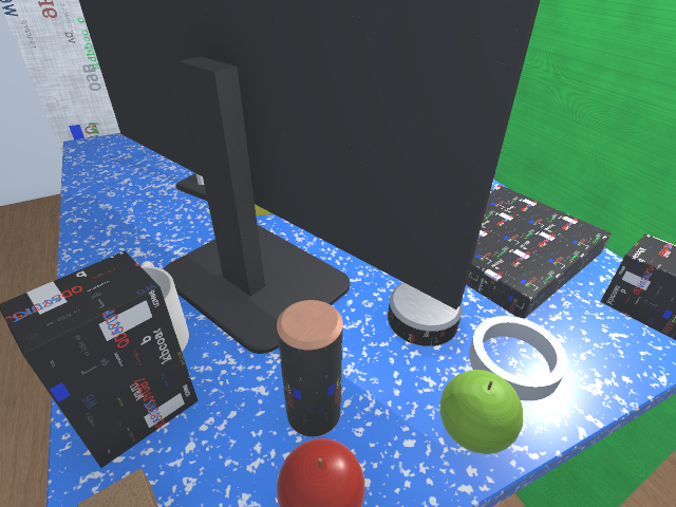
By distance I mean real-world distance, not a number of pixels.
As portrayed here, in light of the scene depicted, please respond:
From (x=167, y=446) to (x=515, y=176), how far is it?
2.526 ft

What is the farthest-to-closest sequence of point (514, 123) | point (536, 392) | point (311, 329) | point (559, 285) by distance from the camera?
point (514, 123) > point (559, 285) > point (536, 392) > point (311, 329)

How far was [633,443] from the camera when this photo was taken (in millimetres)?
773

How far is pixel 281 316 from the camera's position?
1.122ft

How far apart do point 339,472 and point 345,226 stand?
203mm

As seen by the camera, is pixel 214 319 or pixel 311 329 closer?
pixel 311 329

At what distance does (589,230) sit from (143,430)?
24.39 inches

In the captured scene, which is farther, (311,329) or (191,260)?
(191,260)

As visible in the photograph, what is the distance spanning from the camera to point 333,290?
0.55m

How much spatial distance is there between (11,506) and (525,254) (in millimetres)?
1397

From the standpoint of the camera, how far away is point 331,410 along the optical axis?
381mm

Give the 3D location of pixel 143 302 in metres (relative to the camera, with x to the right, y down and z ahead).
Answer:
(-0.151, 0.038, 0.329)

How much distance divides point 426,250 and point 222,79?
0.776 ft

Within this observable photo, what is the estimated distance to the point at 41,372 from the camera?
0.29m

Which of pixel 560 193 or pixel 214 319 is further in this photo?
pixel 560 193

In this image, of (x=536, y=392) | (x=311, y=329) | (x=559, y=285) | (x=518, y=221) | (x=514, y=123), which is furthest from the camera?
(x=514, y=123)

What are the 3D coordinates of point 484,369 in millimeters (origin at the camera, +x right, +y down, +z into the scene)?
(153, 121, 443)

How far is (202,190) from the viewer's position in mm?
738

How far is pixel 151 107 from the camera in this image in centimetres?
53.3

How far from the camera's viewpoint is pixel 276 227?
0.68 metres

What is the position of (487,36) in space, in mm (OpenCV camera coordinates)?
(84, -122, 237)

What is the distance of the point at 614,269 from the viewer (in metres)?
0.60

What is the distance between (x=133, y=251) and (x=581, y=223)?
0.66m
